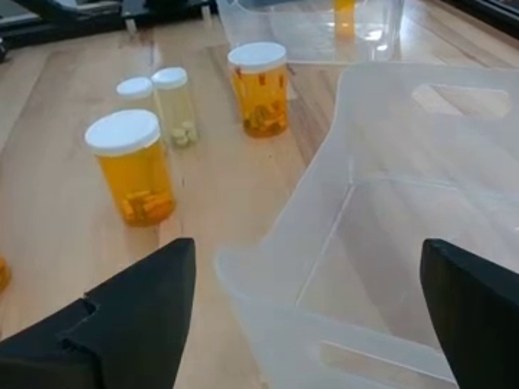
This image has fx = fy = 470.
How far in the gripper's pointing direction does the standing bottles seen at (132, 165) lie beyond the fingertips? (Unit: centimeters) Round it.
Roughly 17 cm.
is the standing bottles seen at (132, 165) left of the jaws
Yes.
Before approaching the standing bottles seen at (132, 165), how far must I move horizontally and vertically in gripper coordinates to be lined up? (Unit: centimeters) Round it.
Left: 9 cm; down: 4 cm.
